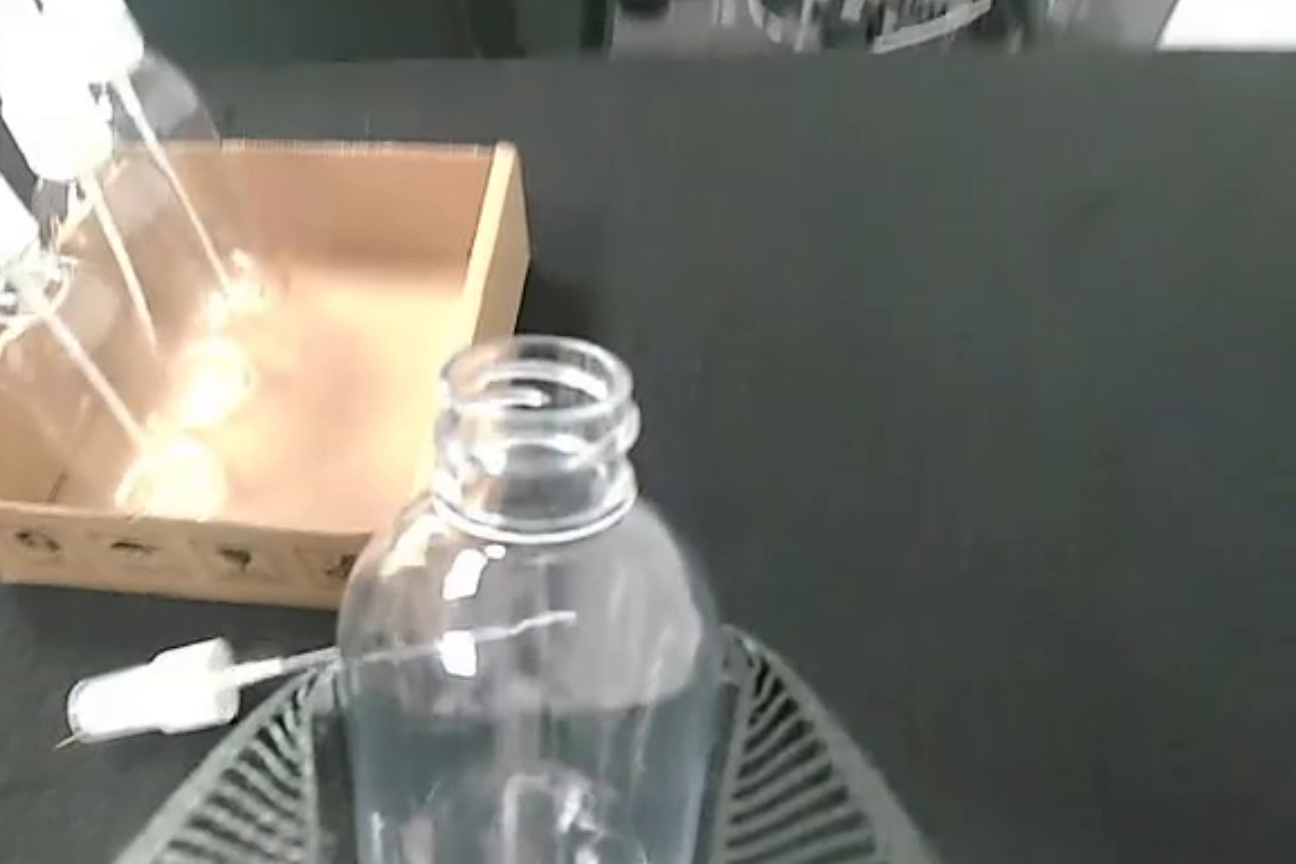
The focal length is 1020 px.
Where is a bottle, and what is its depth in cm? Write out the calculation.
Location: (535, 748)
Endpoints: (342, 693), (719, 693)
Size in pixels = 719 − 342 = 377 px
Real size ≈ 4.1 cm
Depth = focal length × real size ÷ size in pixels = 1020 × 4.1 ÷ 377 = 11.1 cm
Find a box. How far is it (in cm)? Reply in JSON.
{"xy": [405, 236], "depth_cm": 37.4}
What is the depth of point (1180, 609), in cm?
28.0
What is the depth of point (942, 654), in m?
0.280
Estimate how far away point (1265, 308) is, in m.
0.326
